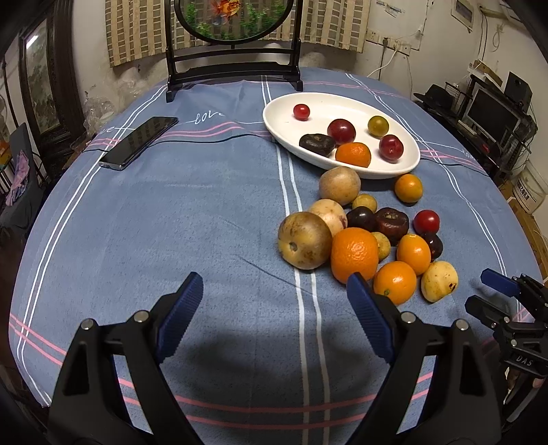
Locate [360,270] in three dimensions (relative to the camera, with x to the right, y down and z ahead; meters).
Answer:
(0.062, 0.038, 0.139)

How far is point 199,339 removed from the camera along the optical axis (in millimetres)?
130

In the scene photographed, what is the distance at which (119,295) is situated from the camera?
14.1cm

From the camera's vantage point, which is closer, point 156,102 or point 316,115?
point 316,115

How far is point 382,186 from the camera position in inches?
9.80

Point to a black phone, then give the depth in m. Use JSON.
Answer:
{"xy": [139, 141], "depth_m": 0.284}

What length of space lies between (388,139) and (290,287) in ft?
0.812

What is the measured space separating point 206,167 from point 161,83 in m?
0.520

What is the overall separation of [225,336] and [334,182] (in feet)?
0.552

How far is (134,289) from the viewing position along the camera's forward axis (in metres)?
0.147

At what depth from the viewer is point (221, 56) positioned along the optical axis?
896 millimetres

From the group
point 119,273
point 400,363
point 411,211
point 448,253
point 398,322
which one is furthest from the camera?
point 411,211

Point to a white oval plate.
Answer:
[408, 164]

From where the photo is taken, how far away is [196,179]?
23.6 centimetres

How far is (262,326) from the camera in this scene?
0.141 metres

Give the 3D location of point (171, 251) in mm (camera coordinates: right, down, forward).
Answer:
(-94, 31, 175)

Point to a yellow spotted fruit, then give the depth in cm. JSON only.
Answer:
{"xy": [439, 281], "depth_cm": 13.6}

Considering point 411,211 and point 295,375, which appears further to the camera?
point 411,211

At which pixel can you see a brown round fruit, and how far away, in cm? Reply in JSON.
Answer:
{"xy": [303, 240], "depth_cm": 15.2}

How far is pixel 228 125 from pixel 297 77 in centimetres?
31.7

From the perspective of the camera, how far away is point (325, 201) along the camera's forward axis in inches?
7.42
